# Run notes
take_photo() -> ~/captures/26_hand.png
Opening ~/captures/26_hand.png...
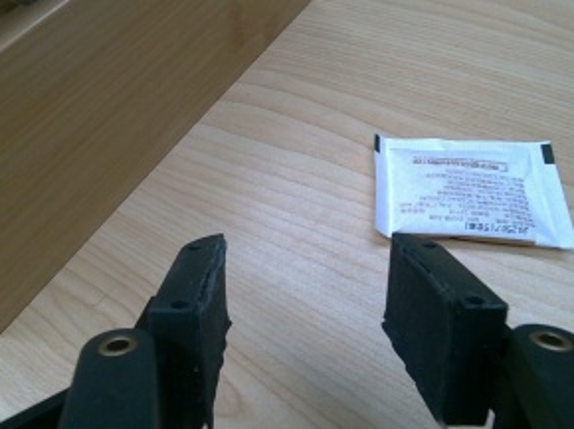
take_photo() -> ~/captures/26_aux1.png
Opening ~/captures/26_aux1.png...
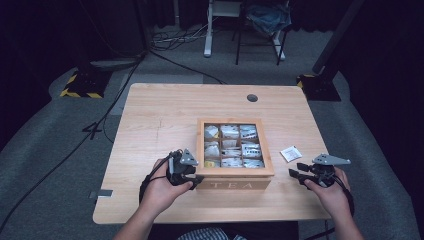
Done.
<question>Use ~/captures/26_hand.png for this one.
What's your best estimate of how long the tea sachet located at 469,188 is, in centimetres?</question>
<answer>6.8 centimeters</answer>
